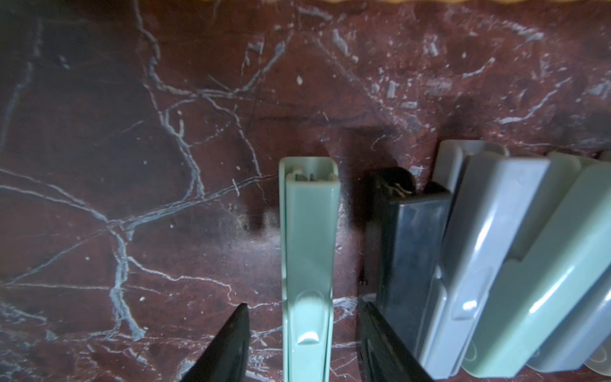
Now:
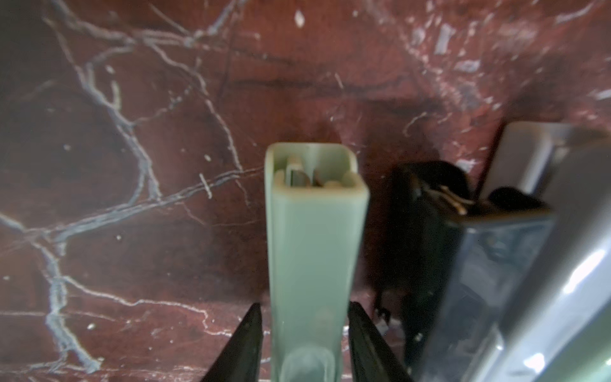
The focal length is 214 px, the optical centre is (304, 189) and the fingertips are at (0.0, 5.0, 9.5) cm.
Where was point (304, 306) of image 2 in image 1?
[305, 258]
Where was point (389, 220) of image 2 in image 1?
[364, 208]
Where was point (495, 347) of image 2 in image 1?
[442, 298]
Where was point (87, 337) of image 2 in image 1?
[138, 308]
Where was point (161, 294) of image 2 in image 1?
[197, 271]
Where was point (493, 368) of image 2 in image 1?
[442, 315]
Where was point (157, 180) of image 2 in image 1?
[202, 184]
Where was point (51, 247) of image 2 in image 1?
[123, 234]
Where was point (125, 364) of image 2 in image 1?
[164, 333]
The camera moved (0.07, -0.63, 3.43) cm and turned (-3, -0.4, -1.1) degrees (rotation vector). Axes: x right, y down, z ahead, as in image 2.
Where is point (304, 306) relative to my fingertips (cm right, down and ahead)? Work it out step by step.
Match in image 1: (305, 258)
Lens distortion: small
Corrected for the turn = (305, 258) rotated by (3, 0.4, 1.1) degrees = (305, 246)
Parallax in y = 246 - 306 = -60 px
Pixels from centre = 246 - 189 = 57 px
Depth = (focal length · move down - pixels from centre · move ahead) / parallax = (214 · (-0.63) - 57 · 3.43) / (-60) = (-134.82 - 195.51) / (-60) = -330.33 / (-60) = 5.5 cm
Right of the camera ≈ 0.0 cm
Down from the camera ≈ 2.8 cm
Offset = (right, down, depth) - fingertips = (0.0, 2.8, 5.5) - (0.0, 5.0, 9.5) = (0.0, -2.2, -4.0) cm
Is that point where the fingertips would close? no
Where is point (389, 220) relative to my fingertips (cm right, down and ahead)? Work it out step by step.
Match in image 1: (364, 208)
Lens distortion: small
Corrected for the turn = (364, 208) rotated by (3, 0.4, 1.1) degrees = (365, 198)
Parallax in x = 365 - 389 = -24 px
Pixels from centre = 365 - 304 = 61 px
Depth = (focal length · move right - pixels from centre · move ahead) / parallax = (214 · 0.07 - 61 · 3.43) / (-24) = (14.98 - 209.23) / (-24) = -194.25 / (-24) = 8.1 cm
Right of the camera = (x - centre x) · depth / focal length = (389 - 304) · 8.1 / 214 = 3.2 cm
Down from the camera = (y - centre y) · depth / focal length = (220 - 189) · 8.1 / 214 = 1.2 cm
Offset = (right, down, depth) - fingertips = (3.2, 1.2, 8.1) - (0.0, 5.0, 9.5) = (3.2, -3.8, -1.4) cm
Is that point where the fingertips would close? no
